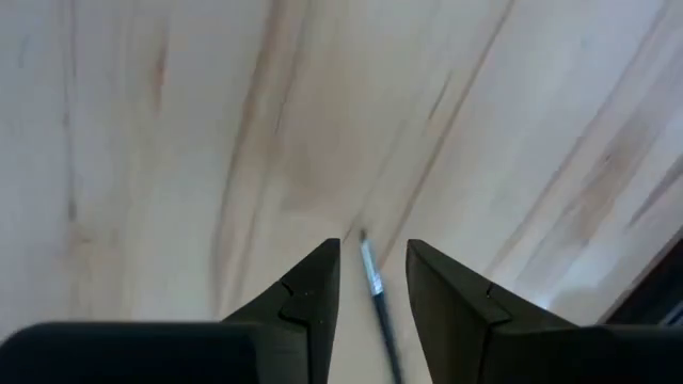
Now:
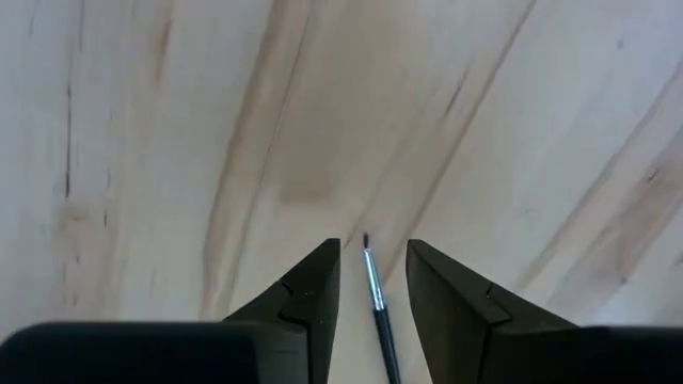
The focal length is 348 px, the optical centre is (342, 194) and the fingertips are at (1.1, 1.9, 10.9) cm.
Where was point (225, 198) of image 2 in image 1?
[231, 205]
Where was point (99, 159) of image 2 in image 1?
[102, 182]
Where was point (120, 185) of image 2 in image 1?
[122, 202]
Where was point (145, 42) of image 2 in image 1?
[141, 68]
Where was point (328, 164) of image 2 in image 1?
[326, 167]
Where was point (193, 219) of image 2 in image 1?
[200, 227]
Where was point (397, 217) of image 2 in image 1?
[390, 211]
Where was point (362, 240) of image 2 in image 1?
[359, 234]
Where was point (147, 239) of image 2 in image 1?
[156, 250]
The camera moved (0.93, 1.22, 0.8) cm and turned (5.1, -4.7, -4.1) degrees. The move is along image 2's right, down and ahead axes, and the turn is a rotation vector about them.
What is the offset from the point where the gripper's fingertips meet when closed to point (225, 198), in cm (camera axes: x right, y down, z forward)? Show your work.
Same point in image 1: (231, 205)
Lens distortion: small
With the camera's turn undone = (231, 205) rotated by (-5.1, 4.7, 4.1) degrees = (260, 229)
Parallax in x = 260 - 225 = 35 px
Pixels from centre = 260 - 342 = -82 px
Depth = (focal length · move right - pixels from centre · move ahead) / parallax = (348 · 0.93 - (-82) · 0.8) / 35 = (323.64 - (-65.6)) / 35 = 389.24 / 35 = 11.1 cm
Right of the camera = (x - centre x) · depth / focal length = (225 - 342) · 11.1 / 348 = -3.7 cm
Down from the camera = (y - centre y) · depth / focal length = (198 - 194) · 11.1 / 348 = 0.1 cm
Offset = (right, down, depth) - fingertips = (-3.7, 0.1, 11.1) - (1.1, 1.9, 10.9) = (-4.8, -1.8, 0.2) cm
Is that point where the fingertips would close? maybe
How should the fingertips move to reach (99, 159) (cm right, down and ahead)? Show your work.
Same point in image 1: (102, 182)
Lens distortion: small
With the camera's turn undone = (102, 182) rotated by (-5.1, 4.7, 4.1) degrees = (142, 198)
Parallax in x = 142 - 99 = 43 px
Pixels from centre = 142 - 342 = -200 px
Depth = (focal length · move right - pixels from centre · move ahead) / parallax = (348 · 0.93 - (-200) · 0.8) / 43 = (323.64 - (-160)) / 43 = 483.64 / 43 = 11.2 cm
Right of the camera = (x - centre x) · depth / focal length = (99 - 342) · 11.2 / 348 = -7.8 cm
Down from the camera = (y - centre y) · depth / focal length = (159 - 194) · 11.2 / 348 = -1.1 cm
Offset = (right, down, depth) - fingertips = (-7.8, -1.1, 11.2) - (1.1, 1.9, 10.9) = (-8.9, -3.0, 0.3) cm
Is that point where the fingertips would close? no
